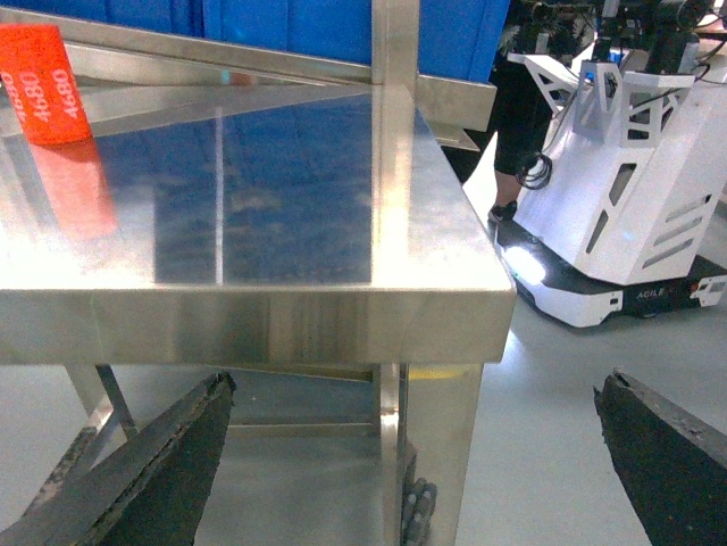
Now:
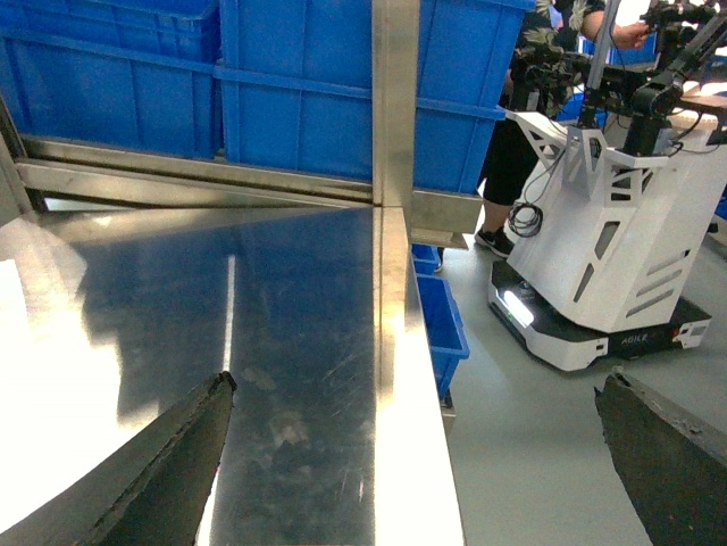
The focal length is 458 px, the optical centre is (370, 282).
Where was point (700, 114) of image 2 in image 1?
[722, 42]
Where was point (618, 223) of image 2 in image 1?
[634, 165]
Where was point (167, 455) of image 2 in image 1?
on the gripper
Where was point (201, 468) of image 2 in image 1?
on the gripper
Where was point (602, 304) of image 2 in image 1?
[617, 254]
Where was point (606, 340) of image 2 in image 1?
[620, 293]
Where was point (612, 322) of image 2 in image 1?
[628, 273]
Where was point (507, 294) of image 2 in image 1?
[514, 250]
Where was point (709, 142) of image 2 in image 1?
out of view
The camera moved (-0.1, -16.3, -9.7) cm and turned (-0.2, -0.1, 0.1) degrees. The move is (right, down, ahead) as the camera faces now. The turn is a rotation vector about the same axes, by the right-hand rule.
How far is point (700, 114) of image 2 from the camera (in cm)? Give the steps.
Same point in image 1: (722, 42)
Lens distortion: small
Corrected for the turn = (722, 42) rotated by (0.2, 0.1, -0.1) degrees = (724, 39)
Parallax in y = 39 - 114 = -75 px
Pixels from centre = 39 - 282 = -243 px
Depth = (focal length * move down - pixels from centre * move ahead) / parallax = (458 * (-16.3) - (-243) * (-9.7)) / (-75) = (-7465.4 - 2357.1) / (-75) = -9822.5 / (-75) = 131.0 cm
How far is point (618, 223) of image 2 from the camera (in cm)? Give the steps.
Same point in image 1: (634, 165)
Lens distortion: small
Corrected for the turn = (634, 165) rotated by (0.2, 0.1, -0.1) degrees = (635, 163)
Parallax in y = 163 - 223 = -60 px
Pixels from centre = 163 - 282 = -119 px
Depth = (focal length * move down - pixels from centre * move ahead) / parallax = (458 * (-16.3) - (-119) * (-9.7)) / (-60) = (-7465.4 - 1154.3) / (-60) = -8619.7 / (-60) = 143.7 cm
